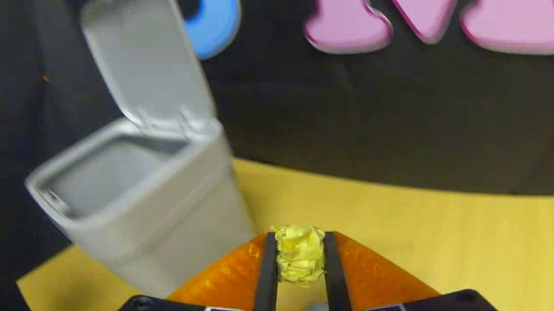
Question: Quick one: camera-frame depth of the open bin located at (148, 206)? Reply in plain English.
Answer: Looking through the camera, the open bin located at (148, 206) is about 19.5cm away.

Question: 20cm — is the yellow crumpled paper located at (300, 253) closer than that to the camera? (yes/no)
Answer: yes

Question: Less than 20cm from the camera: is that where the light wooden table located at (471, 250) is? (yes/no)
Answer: no

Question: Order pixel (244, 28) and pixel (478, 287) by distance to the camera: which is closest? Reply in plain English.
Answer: Depth-wise, of pixel (244, 28) and pixel (478, 287), the nearer is pixel (478, 287).

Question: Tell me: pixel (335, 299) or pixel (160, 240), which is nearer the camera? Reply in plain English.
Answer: Between pixel (335, 299) and pixel (160, 240), the one that comes first in depth is pixel (335, 299).

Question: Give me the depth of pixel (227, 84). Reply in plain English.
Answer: From the lens, pixel (227, 84) is about 51.9cm away.

